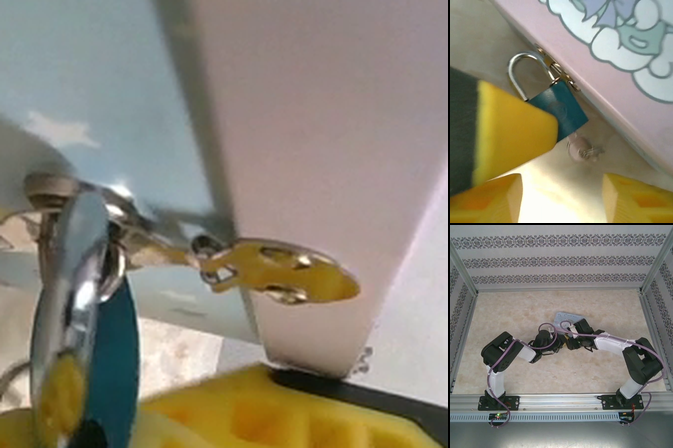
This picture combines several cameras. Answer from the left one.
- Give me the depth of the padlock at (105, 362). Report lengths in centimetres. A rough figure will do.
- 9 centimetres
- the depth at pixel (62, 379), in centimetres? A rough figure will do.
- 8 centimetres
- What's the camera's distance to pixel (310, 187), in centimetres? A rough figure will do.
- 8 centimetres
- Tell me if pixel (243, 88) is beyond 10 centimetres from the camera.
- no
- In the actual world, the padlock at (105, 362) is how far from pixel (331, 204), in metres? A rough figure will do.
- 0.03 metres
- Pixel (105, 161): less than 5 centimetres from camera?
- no
